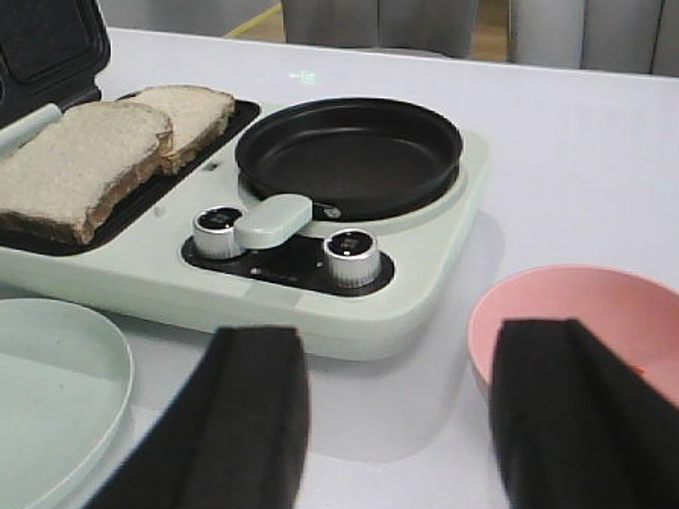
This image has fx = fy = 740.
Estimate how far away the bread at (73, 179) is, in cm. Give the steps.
Actual span ≈ 13.2 cm
Endpoints: (6, 228), (164, 114)
Span in pixels = √((164 − 6)² + (228 − 114)²) = 195 px
Distance = focal length × actual span ÷ span in pixels = 740 × 13.2 ÷ 195 = 50.1 cm
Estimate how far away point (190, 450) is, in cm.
7.7
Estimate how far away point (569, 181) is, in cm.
64.7
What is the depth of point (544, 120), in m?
0.757
